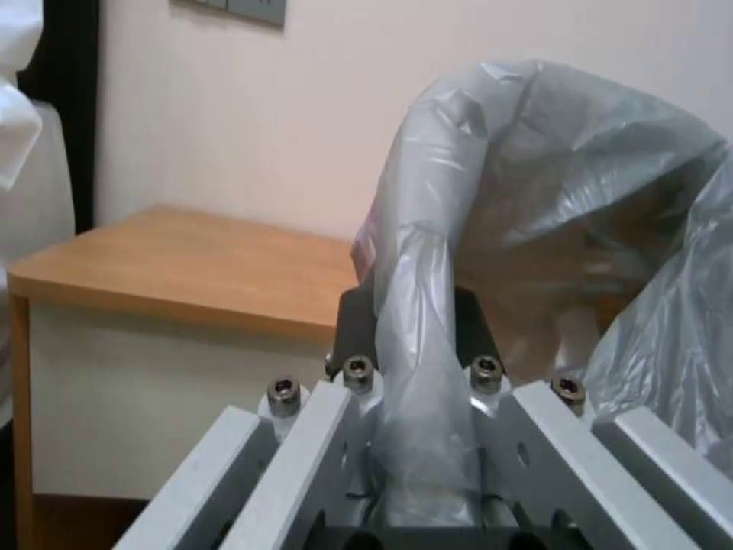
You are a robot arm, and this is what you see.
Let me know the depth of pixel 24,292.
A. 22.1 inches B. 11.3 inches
B
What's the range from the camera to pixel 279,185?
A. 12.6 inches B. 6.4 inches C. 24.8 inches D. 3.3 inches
C
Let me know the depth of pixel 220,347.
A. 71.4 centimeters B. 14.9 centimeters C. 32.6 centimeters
C
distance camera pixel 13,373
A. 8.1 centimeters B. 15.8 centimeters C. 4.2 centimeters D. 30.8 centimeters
D
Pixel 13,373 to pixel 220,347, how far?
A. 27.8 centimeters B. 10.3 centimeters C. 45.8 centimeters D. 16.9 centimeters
D
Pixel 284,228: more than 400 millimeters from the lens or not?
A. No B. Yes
B
